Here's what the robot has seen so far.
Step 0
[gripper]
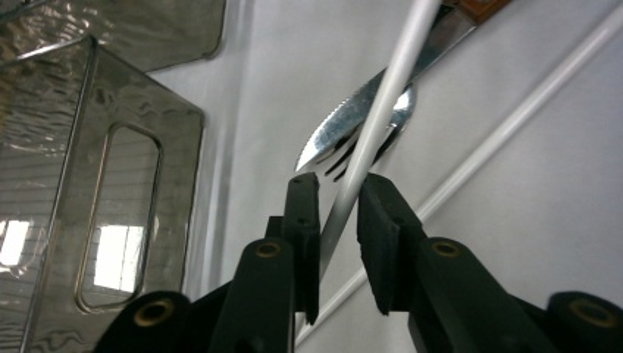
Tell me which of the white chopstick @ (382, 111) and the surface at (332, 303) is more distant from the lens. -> The surface at (332, 303)
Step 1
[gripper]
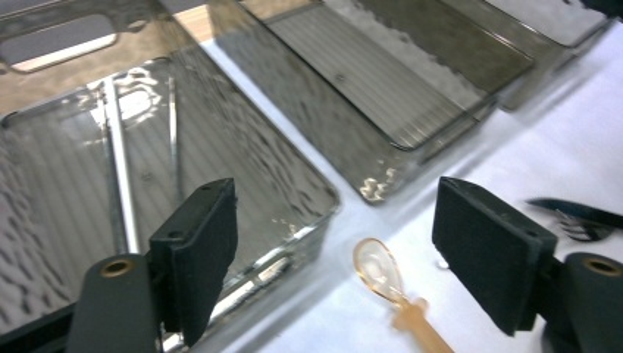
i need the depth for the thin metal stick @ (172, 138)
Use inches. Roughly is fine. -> 11 inches
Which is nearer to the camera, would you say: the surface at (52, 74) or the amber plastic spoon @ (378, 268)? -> The amber plastic spoon @ (378, 268)
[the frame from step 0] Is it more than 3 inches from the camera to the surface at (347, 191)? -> Yes
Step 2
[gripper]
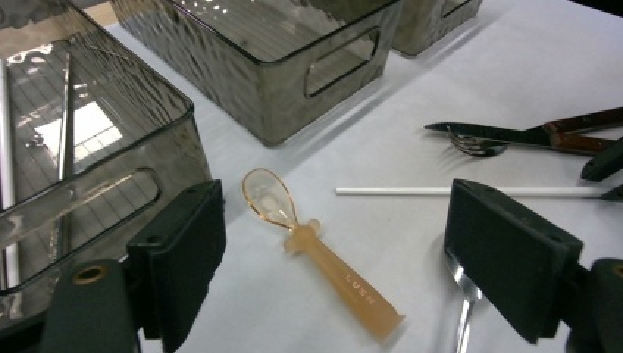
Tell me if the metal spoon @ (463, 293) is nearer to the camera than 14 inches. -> Yes
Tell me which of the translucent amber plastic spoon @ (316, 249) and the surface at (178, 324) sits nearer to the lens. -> The surface at (178, 324)
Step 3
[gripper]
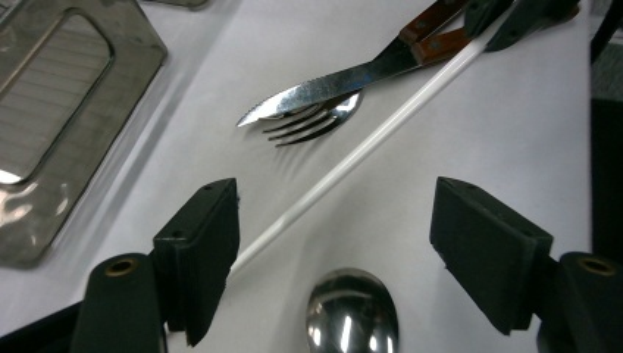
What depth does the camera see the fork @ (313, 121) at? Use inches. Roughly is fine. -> 7 inches
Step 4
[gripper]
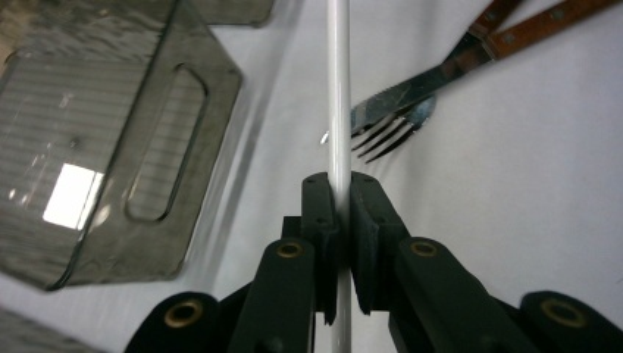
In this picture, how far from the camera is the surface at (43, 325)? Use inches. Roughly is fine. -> 8 inches
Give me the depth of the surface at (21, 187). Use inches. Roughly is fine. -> 10 inches
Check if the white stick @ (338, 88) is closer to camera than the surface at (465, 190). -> Yes
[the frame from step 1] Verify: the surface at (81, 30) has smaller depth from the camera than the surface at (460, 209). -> No
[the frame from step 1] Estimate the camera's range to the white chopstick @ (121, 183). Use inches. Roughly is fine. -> 10 inches
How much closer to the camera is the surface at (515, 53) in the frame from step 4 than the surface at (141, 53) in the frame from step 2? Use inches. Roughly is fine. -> 5 inches
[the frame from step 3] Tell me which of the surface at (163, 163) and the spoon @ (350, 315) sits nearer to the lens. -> The spoon @ (350, 315)
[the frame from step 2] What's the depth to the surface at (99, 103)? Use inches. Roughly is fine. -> 11 inches
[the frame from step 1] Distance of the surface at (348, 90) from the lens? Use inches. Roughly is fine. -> 12 inches
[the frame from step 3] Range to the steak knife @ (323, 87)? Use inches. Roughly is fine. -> 7 inches
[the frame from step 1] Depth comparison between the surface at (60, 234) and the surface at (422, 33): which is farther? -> The surface at (422, 33)
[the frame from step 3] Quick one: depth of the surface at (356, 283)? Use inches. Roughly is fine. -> 5 inches
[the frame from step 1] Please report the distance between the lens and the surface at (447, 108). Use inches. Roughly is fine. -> 12 inches
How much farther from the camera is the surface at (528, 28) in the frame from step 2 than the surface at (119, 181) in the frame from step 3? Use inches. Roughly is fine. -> 8 inches
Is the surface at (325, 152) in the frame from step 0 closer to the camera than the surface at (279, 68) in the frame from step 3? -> Yes
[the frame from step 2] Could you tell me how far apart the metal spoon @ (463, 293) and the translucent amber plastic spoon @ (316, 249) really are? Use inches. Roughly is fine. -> 4 inches
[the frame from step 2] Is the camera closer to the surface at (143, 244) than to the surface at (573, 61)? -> Yes
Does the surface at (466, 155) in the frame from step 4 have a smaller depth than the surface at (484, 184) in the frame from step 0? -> No
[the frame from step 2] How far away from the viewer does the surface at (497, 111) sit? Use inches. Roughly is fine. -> 11 inches
